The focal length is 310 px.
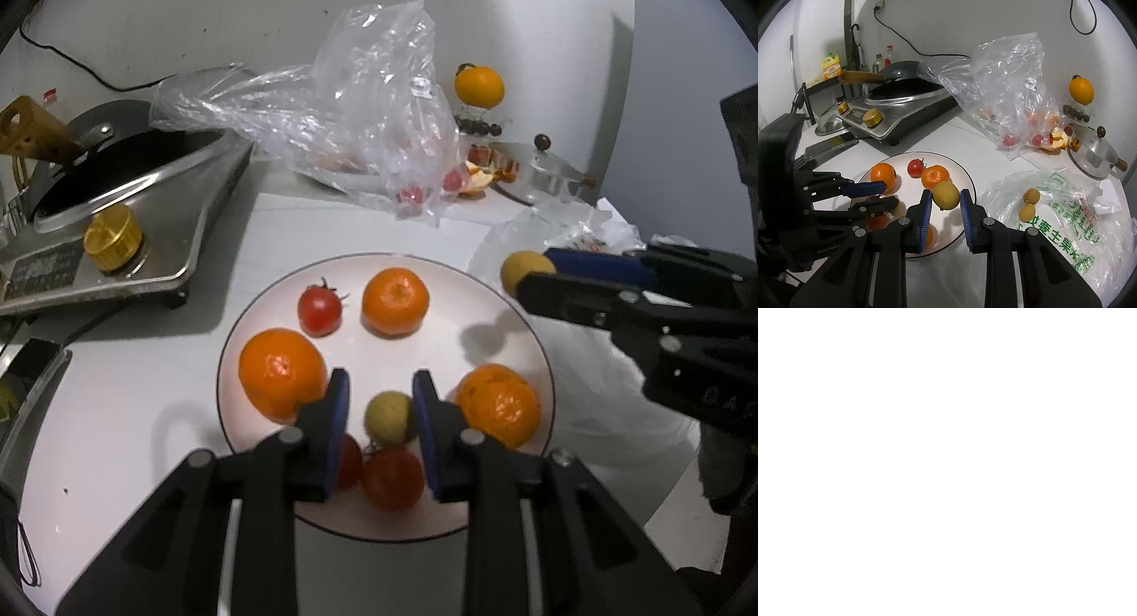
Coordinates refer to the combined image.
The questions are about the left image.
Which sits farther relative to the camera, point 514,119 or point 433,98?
point 514,119

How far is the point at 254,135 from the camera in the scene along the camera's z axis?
0.284 meters

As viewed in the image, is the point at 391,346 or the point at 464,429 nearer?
the point at 464,429

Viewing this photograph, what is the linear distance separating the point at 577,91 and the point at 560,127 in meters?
0.140

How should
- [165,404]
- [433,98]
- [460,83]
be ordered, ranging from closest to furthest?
[165,404], [433,98], [460,83]

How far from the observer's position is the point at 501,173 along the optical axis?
1.322 feet

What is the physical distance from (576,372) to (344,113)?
314 millimetres

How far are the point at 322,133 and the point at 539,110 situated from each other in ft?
2.093

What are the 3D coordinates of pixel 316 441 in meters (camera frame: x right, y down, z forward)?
(-0.018, 0.038, 0.079)

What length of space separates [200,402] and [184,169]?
20.2 cm

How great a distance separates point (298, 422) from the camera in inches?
3.49

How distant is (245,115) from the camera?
0.277m

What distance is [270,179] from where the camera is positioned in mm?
401

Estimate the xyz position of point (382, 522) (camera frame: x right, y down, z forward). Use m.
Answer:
(0.002, 0.086, 0.098)

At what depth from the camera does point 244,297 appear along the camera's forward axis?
0.717 ft

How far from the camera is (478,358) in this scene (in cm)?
18.2

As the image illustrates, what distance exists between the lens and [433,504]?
11.2cm
